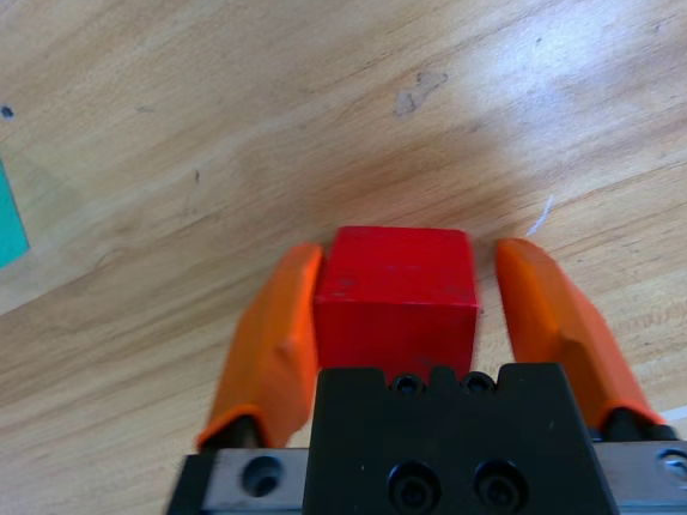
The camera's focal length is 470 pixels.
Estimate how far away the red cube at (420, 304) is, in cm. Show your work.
Physical span ≈ 4.0 cm
Edge pixels: (314, 300), (479, 307)
Span in the image = √((479 - 314)² + (307 - 300)²) = 165 px
Depth = focal length × physical span / span in the image = 470 × 4.0 / 165 = 11.4 cm
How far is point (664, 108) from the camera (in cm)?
12.6
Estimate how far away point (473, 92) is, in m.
0.128
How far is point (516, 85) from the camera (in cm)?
12.6
